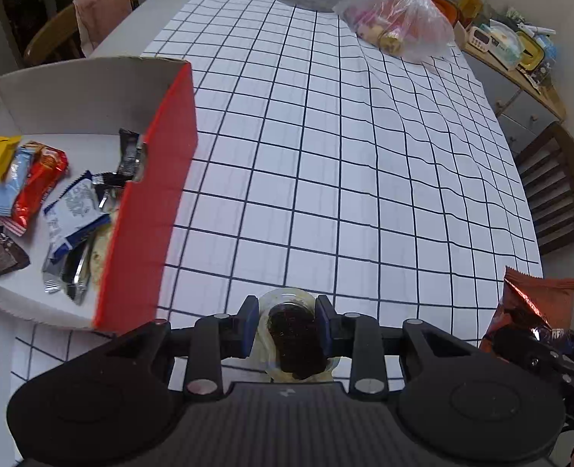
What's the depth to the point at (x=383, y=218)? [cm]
29.8 cm from the camera.
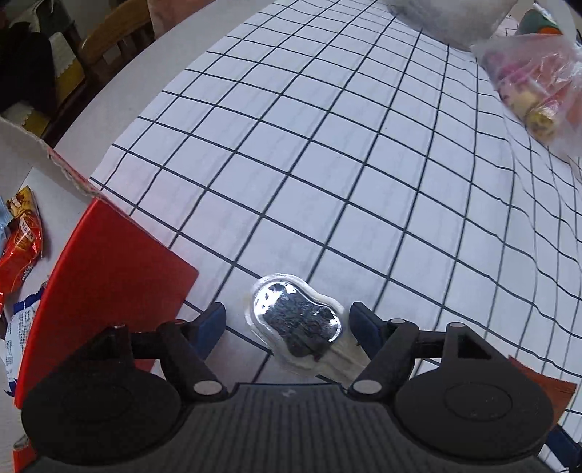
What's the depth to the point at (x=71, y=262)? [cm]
6.8 cm from the camera.
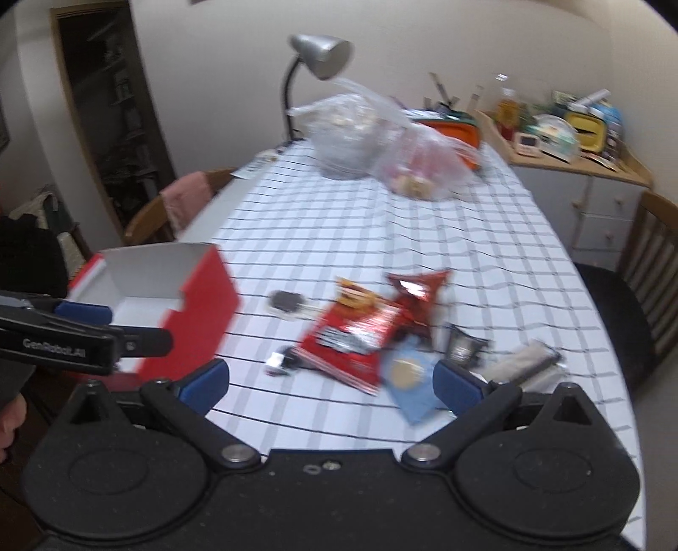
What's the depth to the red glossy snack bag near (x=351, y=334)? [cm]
33.8 cm from the camera.
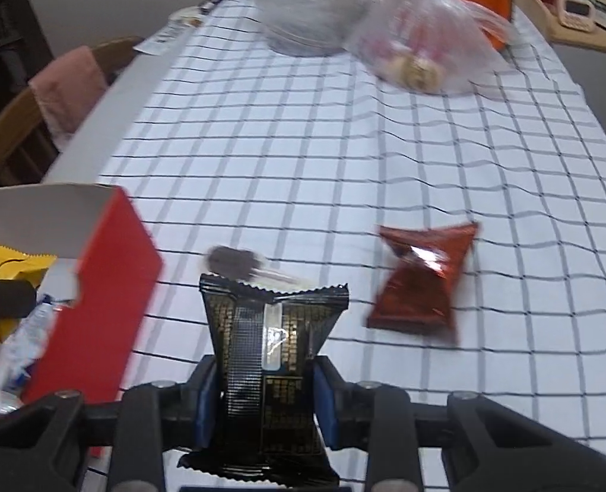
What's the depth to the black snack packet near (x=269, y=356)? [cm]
12.8 cm from the camera.
